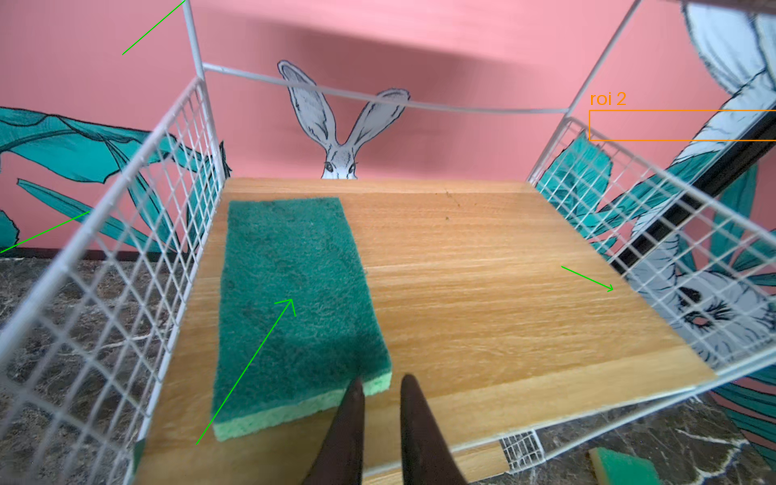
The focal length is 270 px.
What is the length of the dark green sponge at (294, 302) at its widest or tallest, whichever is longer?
Roughly 11.7 centimeters.
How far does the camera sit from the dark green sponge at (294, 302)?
Roughly 12.6 centimeters.
